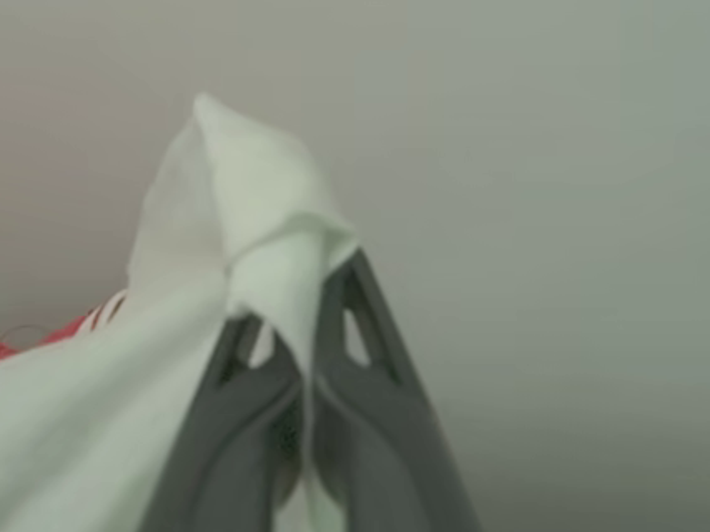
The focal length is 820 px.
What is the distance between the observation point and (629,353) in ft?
1.43

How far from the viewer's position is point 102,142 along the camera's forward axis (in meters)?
0.37

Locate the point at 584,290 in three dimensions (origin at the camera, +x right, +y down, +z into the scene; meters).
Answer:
(0.111, 0.011, 0.408)

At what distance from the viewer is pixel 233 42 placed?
1.083 ft

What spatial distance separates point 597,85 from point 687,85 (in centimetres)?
3.5

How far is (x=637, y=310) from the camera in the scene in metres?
0.41

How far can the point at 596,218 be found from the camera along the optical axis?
38.0cm

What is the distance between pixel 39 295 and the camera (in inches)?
17.01

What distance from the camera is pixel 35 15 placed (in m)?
0.33

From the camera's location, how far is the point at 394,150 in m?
0.36

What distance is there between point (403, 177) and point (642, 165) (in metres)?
0.10

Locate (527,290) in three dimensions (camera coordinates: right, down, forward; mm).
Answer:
(85, 11, 411)

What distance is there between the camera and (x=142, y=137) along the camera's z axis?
364 mm

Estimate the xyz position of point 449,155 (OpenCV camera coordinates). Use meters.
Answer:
(0.041, -0.050, 0.362)
